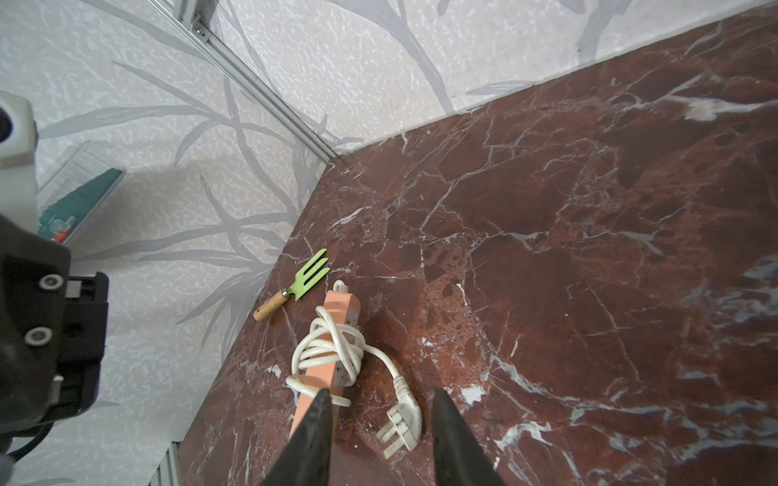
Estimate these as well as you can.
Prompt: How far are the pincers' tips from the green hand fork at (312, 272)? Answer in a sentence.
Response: The green hand fork at (312, 272) is located 17.3 in from the end effector's fingertips.

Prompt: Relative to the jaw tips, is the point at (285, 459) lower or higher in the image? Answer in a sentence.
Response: In the image, the point at (285, 459) appears lower than the jaw tips.

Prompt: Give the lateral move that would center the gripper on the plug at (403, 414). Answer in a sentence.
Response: The side-to-side move that centers the gripper on the plug at (403, 414) is 0.8 in to the right.

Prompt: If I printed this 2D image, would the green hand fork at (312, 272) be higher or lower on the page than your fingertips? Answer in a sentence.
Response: In the 2D image, the green hand fork at (312, 272) appears higher than the fingertips.

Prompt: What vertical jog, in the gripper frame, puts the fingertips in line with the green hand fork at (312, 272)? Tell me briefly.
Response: It's 7.3 in down.

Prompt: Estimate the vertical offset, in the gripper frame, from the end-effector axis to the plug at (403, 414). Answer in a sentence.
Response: To line the gripper up with the plug at (403, 414) in its own frame, it must move 6.0 in down.

